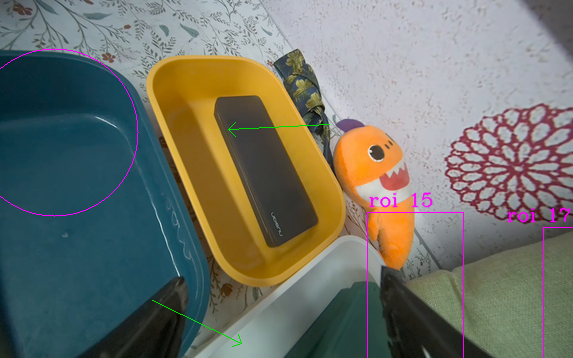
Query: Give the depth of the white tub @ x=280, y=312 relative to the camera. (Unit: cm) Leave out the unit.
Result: 22.2
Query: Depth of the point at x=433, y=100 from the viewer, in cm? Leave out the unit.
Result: 34.7
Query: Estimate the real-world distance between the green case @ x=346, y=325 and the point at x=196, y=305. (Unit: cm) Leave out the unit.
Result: 14.8
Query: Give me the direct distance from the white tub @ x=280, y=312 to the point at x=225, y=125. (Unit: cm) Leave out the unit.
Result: 21.8
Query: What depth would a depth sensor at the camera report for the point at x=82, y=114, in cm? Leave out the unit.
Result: 20.8
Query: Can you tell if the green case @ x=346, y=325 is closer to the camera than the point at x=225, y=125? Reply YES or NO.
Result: YES
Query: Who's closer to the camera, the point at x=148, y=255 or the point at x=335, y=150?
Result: point at x=148, y=255
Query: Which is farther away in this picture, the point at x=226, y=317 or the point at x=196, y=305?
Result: point at x=226, y=317
